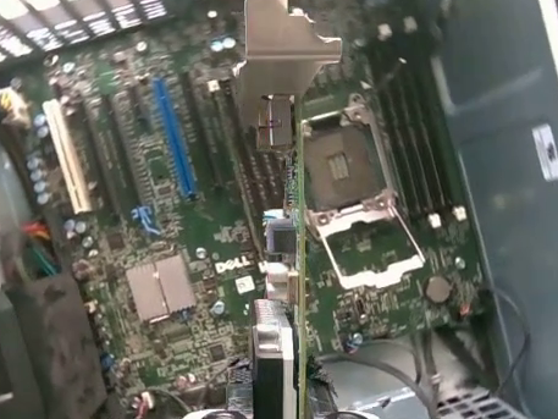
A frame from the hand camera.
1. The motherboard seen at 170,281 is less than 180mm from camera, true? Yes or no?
no
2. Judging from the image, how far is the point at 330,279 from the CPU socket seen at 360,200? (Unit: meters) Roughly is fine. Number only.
0.07
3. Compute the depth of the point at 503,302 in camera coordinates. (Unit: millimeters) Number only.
372
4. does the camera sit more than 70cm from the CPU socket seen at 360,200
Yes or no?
no
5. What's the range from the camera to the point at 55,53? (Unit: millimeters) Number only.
366
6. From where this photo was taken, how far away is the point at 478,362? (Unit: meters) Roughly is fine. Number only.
0.40
